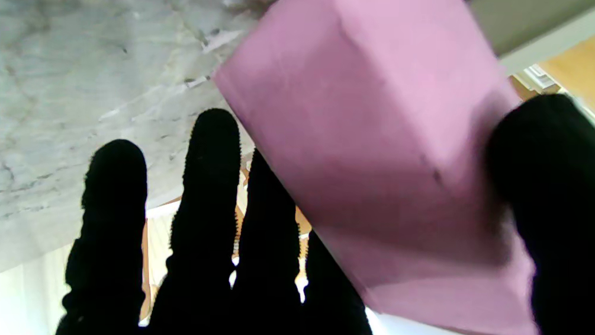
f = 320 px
Query: How much farther off is the surface at (7,333) than the surface at (95,73), in inches? Roughly is fine.
Result: 12
Query: So how far is the surface at (95,73) from the surface at (31,313), in inches? Roughly is fine.
Result: 19
Query: Does the surface at (512,48) or the surface at (31,313) sit farther from the camera?
Result: surface at (31,313)
Query: Depth of the surface at (90,46) from the viewer, in inches? Roughly is fine.
Result: 3
Query: Give the depth of the surface at (160,6) relative to the camera. Answer in inches. Roughly is fine.
Result: 3
Query: Find the distance between the surface at (15,76) and the camera. Answer in inches. Roughly is fine.
Result: 3
Query: How distant is the surface at (160,6) from the surface at (7,333), in inches? Roughly is fine.
Result: 21
